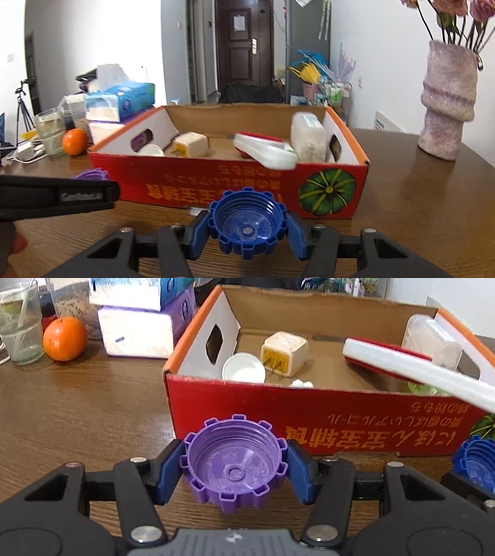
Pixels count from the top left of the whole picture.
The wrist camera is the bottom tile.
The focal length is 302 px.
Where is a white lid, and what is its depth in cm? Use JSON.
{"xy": [244, 367], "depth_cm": 28.6}
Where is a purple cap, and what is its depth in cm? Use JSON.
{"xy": [234, 466], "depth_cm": 14.8}
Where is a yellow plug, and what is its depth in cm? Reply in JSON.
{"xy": [284, 353], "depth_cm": 31.5}
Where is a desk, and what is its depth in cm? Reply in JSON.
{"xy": [36, 418], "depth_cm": 26.3}
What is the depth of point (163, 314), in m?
0.333
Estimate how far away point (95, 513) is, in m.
0.181
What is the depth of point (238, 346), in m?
0.386
